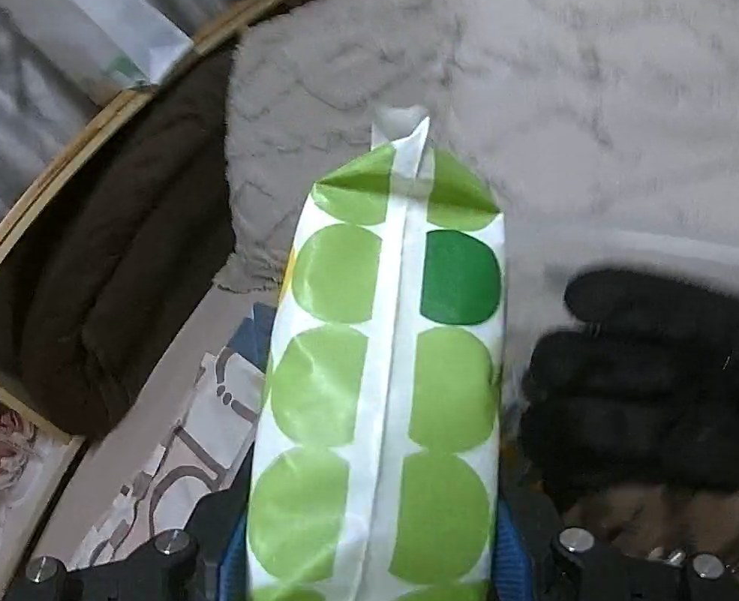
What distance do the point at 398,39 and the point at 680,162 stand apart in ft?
0.979

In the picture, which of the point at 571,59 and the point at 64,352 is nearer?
the point at 571,59

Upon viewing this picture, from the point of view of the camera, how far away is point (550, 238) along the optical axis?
0.288 meters

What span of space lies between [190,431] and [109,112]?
1.531 feet

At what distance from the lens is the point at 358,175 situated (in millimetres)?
113

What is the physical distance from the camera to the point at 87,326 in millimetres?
514

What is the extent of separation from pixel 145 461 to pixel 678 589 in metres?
0.546

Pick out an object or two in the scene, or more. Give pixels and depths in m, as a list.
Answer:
- green-dotted white wipes pack (382, 459): 0.084 m
- black glove (727, 392): 0.138 m

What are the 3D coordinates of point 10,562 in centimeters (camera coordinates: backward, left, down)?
(-48.9, 59.9, 41.8)

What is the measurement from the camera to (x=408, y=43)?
1.334 ft

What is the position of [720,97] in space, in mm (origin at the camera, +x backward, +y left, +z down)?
(-229, -244, -148)

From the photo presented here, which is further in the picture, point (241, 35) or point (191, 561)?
point (241, 35)

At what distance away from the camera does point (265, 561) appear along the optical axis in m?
0.075

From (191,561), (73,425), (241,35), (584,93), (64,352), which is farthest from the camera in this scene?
(241,35)

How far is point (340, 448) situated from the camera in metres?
0.085

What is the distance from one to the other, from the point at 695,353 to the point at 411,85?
0.353m

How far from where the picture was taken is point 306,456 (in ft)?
0.277

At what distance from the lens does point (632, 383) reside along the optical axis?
0.562ft
